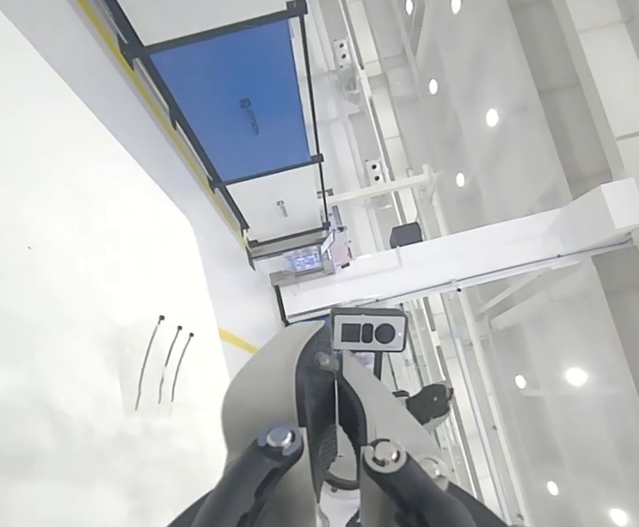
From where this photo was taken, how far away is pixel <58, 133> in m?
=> Approximately 0.41 metres
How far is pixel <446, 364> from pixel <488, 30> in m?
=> Approximately 3.52 metres
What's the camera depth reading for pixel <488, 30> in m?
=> Approximately 3.83 metres
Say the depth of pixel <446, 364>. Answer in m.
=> Approximately 5.09 metres
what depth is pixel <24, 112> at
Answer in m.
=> Approximately 0.37 metres
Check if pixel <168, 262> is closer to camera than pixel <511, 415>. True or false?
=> True
